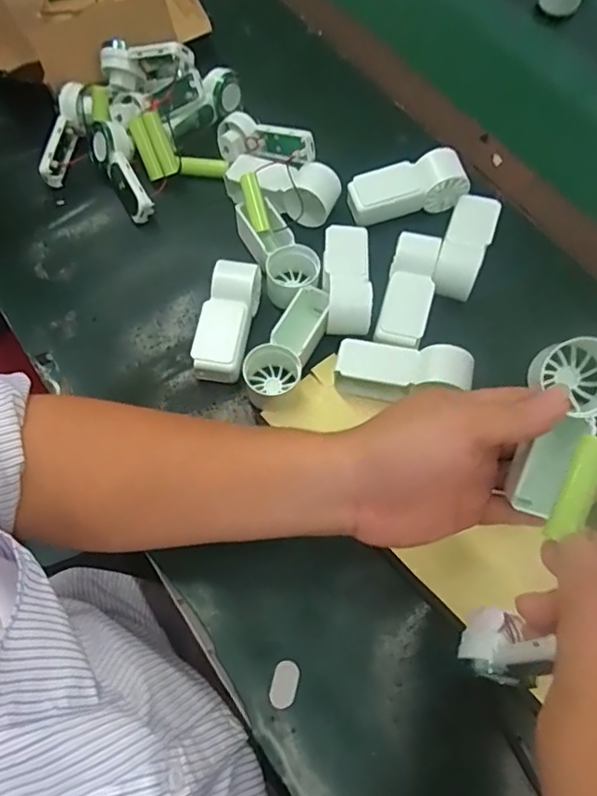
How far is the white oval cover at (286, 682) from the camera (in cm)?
33.8
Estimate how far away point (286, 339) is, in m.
0.397
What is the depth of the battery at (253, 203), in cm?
45.4
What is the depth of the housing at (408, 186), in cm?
46.2
